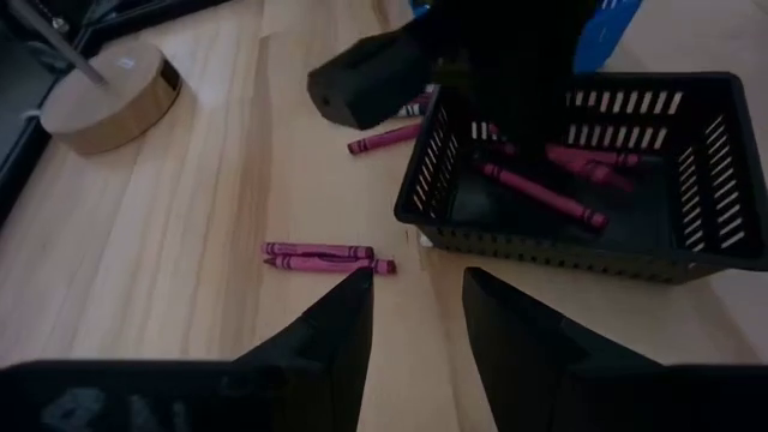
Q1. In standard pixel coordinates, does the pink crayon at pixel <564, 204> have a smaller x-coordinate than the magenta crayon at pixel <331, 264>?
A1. No

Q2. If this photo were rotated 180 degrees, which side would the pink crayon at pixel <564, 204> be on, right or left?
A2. Left

